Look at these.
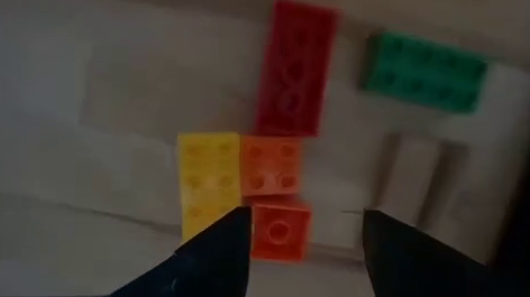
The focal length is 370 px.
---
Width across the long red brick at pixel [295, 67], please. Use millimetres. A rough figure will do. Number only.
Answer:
32
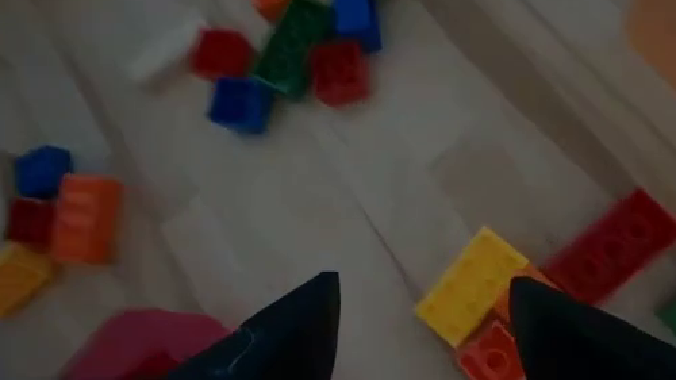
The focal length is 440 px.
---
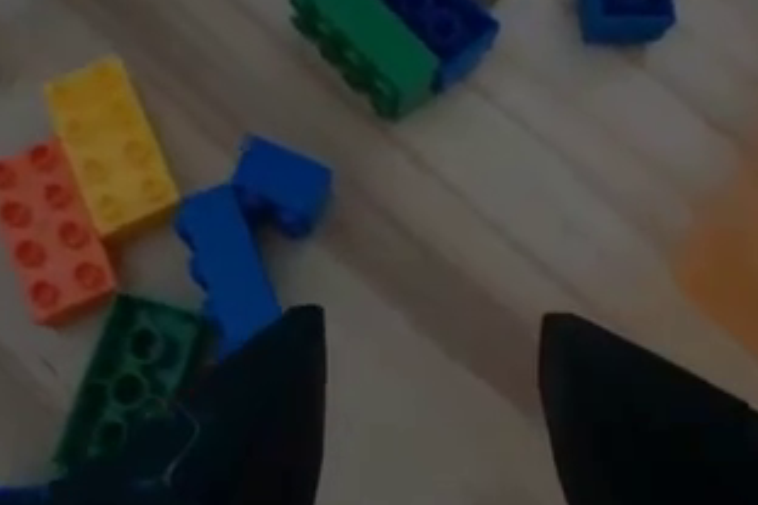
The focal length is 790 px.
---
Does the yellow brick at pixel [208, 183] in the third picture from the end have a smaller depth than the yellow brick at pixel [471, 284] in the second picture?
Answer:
yep
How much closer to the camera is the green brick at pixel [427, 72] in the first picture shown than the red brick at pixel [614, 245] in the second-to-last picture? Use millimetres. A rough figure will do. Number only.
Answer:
37
